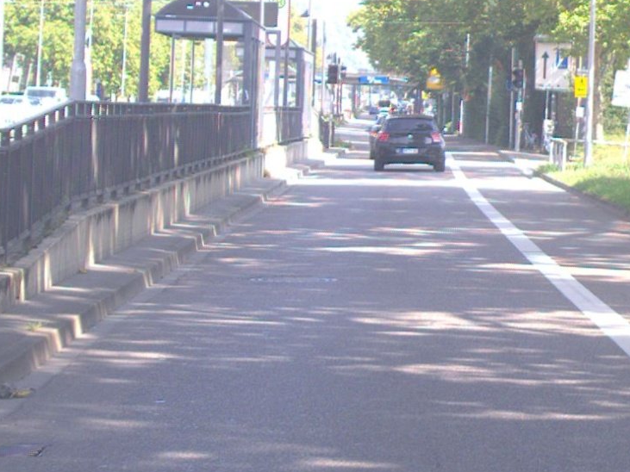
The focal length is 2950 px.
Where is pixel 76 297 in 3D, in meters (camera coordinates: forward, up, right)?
(19.83, -0.41, -1.59)

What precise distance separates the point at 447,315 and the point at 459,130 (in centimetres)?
5216

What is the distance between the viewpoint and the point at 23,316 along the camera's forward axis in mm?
17965

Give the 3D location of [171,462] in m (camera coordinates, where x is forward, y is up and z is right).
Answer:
(12.19, -0.93, -0.59)

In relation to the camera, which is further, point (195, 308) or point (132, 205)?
point (132, 205)

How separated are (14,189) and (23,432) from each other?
655 cm

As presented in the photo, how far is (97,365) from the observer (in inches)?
649

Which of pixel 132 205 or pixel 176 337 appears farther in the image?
pixel 132 205

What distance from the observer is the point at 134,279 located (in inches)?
872

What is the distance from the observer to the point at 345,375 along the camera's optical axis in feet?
52.1

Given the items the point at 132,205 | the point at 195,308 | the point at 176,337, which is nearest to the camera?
the point at 176,337

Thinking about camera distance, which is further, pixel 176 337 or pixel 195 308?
pixel 195 308

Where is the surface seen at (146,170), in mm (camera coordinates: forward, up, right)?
(29637, 659, -1679)

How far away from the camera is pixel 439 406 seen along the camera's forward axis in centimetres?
1447

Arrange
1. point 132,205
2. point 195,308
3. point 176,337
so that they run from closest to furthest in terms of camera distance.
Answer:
point 176,337
point 195,308
point 132,205

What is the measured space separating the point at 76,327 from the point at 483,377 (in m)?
3.12

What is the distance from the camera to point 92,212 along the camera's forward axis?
941 inches

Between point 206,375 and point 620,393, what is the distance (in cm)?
230

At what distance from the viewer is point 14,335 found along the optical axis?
663 inches

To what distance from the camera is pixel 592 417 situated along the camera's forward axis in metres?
13.8

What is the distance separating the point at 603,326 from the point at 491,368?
3423mm

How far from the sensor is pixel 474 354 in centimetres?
1742

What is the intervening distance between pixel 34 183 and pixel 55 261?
57cm
